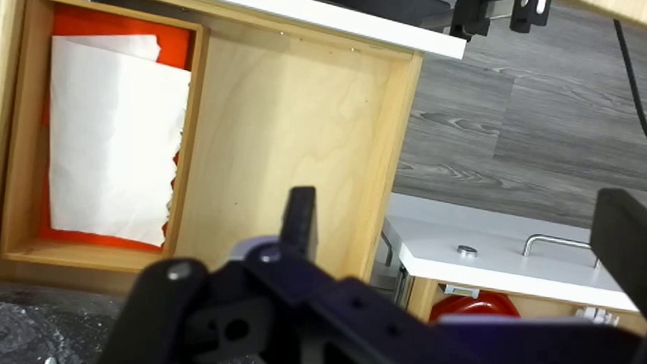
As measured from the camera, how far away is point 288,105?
57.9cm

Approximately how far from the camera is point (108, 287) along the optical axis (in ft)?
1.80

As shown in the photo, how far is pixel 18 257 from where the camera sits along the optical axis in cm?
52.2

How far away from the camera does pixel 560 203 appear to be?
4.716ft

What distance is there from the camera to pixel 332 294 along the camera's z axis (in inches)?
3.75

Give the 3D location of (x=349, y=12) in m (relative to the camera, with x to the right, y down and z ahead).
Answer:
(0.024, -0.155, 0.463)

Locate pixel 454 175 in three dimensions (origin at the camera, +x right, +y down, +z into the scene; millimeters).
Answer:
(360, -18, 1387)

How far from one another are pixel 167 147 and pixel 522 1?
0.38m

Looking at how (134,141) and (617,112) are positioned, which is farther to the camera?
(617,112)

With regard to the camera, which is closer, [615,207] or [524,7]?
[615,207]

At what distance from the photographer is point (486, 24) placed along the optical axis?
0.47 meters

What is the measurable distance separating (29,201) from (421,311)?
0.42m

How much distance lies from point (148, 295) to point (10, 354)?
428mm

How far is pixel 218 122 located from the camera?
1.888 ft

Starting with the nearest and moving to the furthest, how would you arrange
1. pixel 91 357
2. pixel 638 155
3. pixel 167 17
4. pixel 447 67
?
1. pixel 91 357
2. pixel 167 17
3. pixel 447 67
4. pixel 638 155

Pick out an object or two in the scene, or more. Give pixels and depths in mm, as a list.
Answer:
- drawer (291, 113): 581 mm

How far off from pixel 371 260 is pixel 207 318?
1.472 feet

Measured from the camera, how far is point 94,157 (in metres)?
0.55
